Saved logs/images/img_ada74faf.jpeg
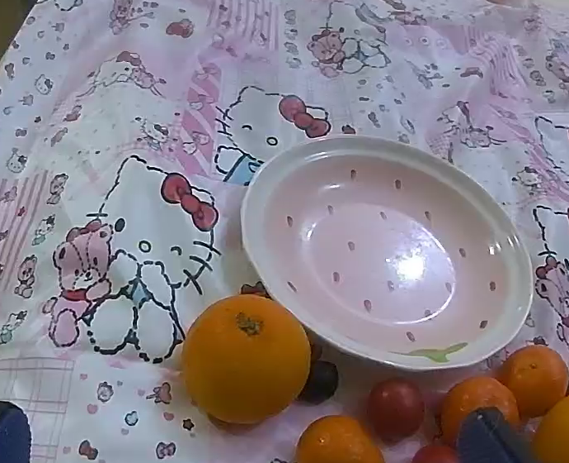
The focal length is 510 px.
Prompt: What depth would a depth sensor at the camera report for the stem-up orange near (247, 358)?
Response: 21.8 cm.

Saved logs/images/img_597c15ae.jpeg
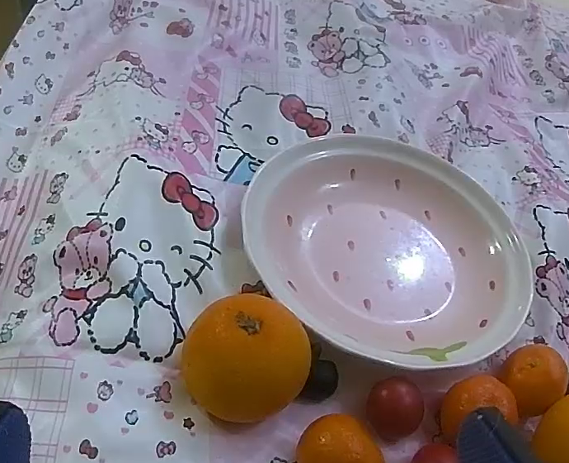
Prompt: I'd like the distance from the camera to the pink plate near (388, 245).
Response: 34.9 cm.

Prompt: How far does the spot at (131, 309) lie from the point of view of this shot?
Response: 25.6 cm.

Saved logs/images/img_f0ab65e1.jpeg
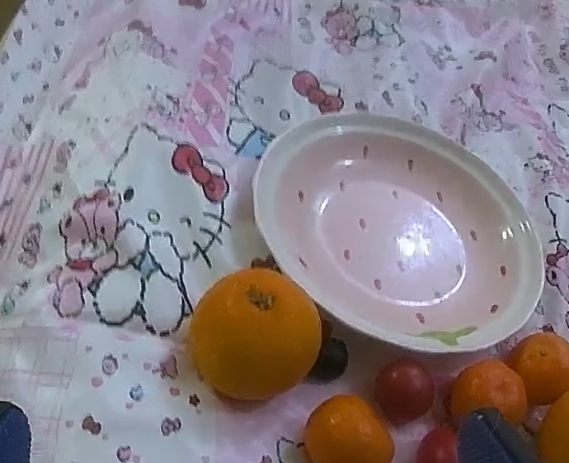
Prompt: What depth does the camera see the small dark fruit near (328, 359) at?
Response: 25.1 cm.

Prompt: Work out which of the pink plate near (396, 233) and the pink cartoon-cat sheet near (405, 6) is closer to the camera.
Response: The pink plate.

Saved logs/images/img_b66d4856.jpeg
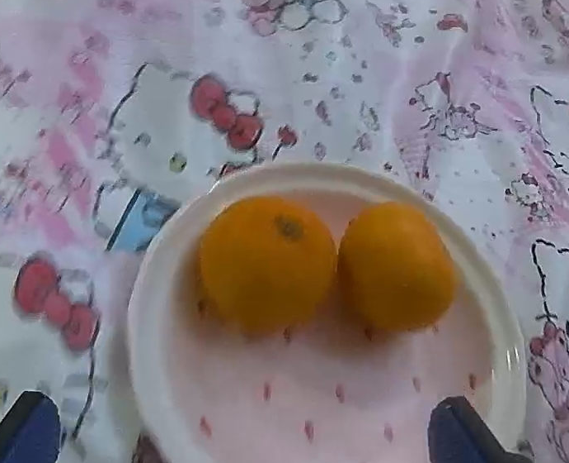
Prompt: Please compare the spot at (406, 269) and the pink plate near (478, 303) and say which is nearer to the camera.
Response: The spot at (406, 269).

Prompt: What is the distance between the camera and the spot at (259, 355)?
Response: 23.8 cm.

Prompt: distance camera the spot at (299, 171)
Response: 27.1 cm.

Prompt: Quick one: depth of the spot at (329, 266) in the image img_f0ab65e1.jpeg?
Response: 30.6 cm.

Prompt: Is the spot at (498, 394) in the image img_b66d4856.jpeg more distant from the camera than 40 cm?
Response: No.

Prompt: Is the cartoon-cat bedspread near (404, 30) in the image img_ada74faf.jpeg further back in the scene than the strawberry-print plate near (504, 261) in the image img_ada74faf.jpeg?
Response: Yes.

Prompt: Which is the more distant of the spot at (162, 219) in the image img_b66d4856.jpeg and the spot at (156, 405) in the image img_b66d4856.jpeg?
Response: The spot at (162, 219) in the image img_b66d4856.jpeg.

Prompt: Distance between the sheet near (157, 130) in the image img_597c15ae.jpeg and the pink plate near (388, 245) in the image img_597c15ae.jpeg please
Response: 18.3 cm.

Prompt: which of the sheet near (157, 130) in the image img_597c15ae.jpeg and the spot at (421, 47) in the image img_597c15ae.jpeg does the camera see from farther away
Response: The spot at (421, 47) in the image img_597c15ae.jpeg.

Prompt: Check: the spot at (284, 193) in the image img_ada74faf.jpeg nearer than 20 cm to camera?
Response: No.

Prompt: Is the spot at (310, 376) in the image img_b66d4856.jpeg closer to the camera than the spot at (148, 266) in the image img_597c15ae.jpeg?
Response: Yes.

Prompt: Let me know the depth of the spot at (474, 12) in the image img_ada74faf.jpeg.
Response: 60.5 cm.

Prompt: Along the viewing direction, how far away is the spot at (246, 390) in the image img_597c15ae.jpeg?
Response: 21.8 cm.

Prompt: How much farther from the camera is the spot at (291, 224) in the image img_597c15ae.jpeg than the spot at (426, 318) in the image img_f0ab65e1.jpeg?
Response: 4.8 cm.

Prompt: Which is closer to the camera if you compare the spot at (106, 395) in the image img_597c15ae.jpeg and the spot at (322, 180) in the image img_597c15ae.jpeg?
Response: The spot at (106, 395) in the image img_597c15ae.jpeg.

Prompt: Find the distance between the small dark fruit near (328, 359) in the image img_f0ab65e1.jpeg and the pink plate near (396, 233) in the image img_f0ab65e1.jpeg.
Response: 12.0 cm.

